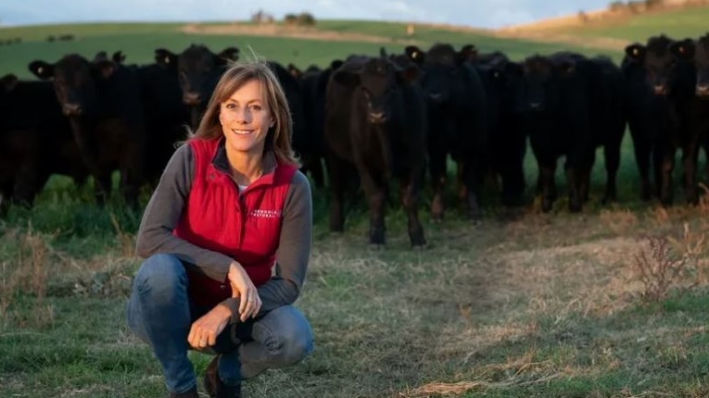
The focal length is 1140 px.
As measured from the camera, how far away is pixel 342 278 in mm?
9500

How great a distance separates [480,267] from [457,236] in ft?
7.52

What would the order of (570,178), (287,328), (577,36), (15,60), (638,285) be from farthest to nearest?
1. (577,36)
2. (15,60)
3. (570,178)
4. (638,285)
5. (287,328)

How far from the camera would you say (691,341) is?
6598 millimetres

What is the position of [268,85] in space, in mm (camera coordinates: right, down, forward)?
(-401, -528, 5297)

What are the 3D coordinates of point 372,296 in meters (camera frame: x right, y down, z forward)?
(0.14, 0.77, 8.94)

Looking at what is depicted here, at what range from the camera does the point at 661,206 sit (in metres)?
13.9

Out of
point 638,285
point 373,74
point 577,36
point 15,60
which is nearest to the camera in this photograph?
point 638,285

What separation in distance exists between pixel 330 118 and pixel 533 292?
5075mm

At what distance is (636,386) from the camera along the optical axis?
227 inches

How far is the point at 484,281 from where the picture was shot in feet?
32.1

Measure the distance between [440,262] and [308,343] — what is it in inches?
219

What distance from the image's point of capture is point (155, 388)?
6098 mm

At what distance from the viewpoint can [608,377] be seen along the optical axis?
5.93 metres

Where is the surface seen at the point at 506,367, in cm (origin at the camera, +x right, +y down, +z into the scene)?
(83, 92, 623)

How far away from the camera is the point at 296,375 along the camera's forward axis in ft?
21.3

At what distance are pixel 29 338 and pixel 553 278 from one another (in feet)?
14.4

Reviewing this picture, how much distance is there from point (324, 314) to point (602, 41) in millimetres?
43917

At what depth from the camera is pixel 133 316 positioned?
5.32m

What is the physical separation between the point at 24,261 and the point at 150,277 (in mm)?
4724

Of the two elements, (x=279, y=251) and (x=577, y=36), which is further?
(x=577, y=36)

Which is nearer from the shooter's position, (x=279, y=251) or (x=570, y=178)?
(x=279, y=251)

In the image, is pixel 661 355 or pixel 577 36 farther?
pixel 577 36
